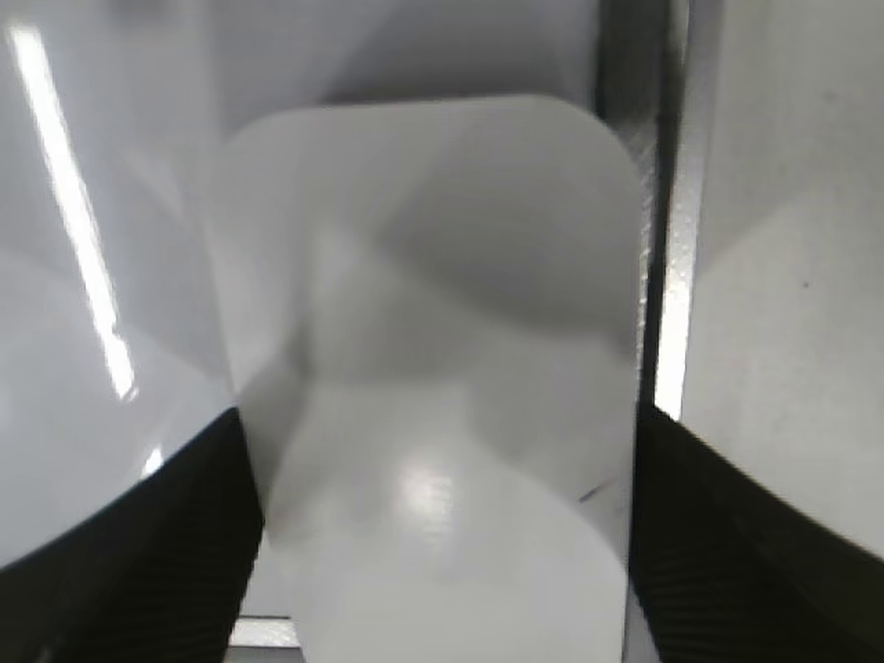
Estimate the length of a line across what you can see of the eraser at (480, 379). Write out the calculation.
Real size ≈ 5.8 cm
Edge pixels: (242, 379), (637, 379)
Size in pixels = 637 - 242 = 395 px
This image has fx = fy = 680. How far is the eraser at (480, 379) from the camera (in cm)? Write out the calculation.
Depth = focal length * real size / size in pixels = 680 * 5.8 / 395 = 10.0 cm
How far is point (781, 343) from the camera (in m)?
0.15
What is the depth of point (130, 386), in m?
0.15
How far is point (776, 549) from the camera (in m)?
0.08
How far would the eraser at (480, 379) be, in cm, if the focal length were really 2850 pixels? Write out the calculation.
Depth = focal length * real size / size in pixels = 2850 * 5.8 / 395 = 41.8 cm
